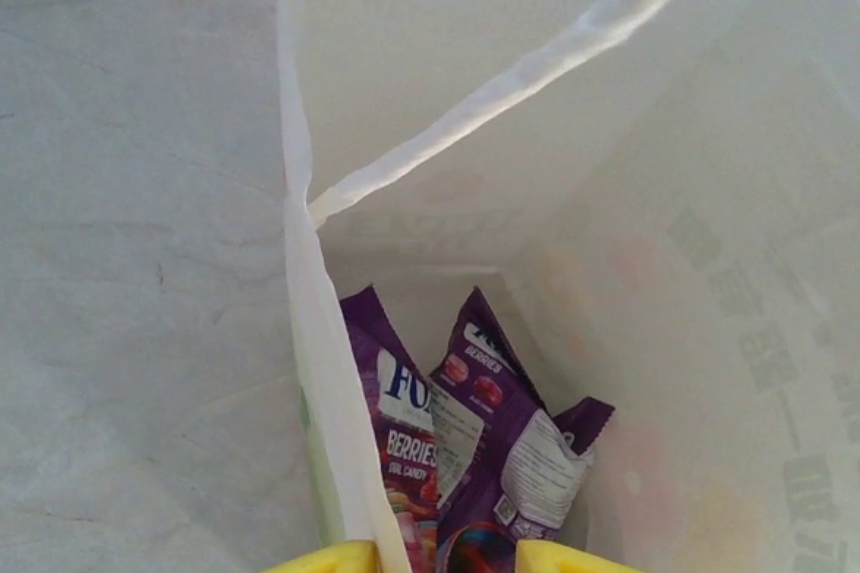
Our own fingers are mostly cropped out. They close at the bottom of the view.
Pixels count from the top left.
The distance from the gripper fingertips to the bag @ <671, 186> is what? Roughly is fine. Answer: 0.16 m.
Is the purple packet @ <514, 465> left or right of the gripper, and by how much? Roughly is fine. Answer: Right by 0.04 m.
